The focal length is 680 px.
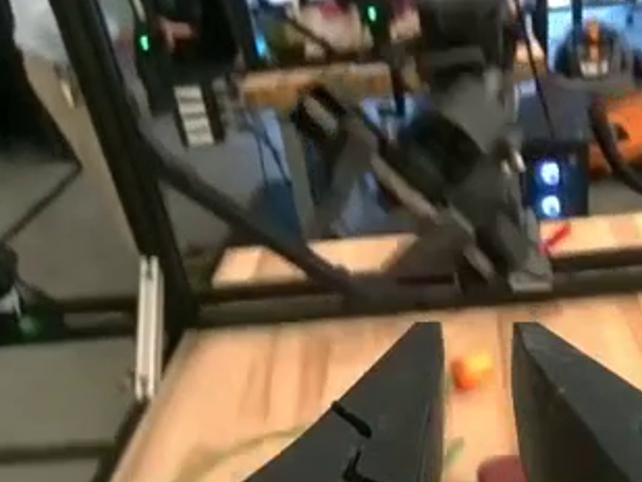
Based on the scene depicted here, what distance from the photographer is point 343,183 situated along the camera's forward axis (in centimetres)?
43.9

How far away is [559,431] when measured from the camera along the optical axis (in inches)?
2.99

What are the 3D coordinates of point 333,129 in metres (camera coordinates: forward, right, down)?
(0.450, 0.009, -0.073)

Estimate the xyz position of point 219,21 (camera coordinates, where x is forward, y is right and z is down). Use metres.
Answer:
(2.153, -0.306, -0.677)

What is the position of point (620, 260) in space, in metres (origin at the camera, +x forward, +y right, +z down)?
(0.770, 0.359, 0.024)

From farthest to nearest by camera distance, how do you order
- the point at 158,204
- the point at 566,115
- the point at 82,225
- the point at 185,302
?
the point at 82,225 → the point at 566,115 → the point at 185,302 → the point at 158,204

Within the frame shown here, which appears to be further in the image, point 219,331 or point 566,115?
point 566,115

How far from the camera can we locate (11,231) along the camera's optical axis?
3.366 metres

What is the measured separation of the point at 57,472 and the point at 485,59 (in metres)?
1.809

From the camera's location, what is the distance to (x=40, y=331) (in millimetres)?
890

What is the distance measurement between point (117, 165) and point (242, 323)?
0.234m

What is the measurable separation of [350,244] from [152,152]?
32.0 cm

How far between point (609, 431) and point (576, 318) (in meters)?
0.698

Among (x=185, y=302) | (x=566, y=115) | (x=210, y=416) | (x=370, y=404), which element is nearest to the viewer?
(x=370, y=404)

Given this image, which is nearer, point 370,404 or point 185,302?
point 370,404

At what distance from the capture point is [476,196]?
0.441 meters

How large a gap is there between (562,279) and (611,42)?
90.14 inches

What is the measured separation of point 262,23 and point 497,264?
173.3 cm

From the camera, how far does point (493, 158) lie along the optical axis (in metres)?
0.439

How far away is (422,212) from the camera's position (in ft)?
1.489

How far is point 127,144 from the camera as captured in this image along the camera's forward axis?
726 mm

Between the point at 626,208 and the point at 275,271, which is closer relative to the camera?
the point at 275,271

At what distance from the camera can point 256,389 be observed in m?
0.728
